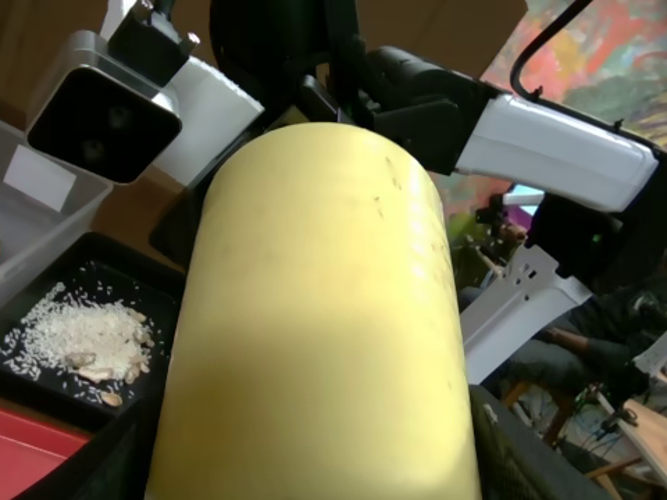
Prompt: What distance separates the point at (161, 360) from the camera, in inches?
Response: 20.8 in.

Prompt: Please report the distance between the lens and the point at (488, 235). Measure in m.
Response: 2.380 m.

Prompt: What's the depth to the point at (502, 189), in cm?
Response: 237.5 cm.

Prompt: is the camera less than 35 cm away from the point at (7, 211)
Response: No.

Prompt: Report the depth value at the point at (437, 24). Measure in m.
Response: 0.901 m.

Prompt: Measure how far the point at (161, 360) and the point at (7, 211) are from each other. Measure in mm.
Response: 297 mm.

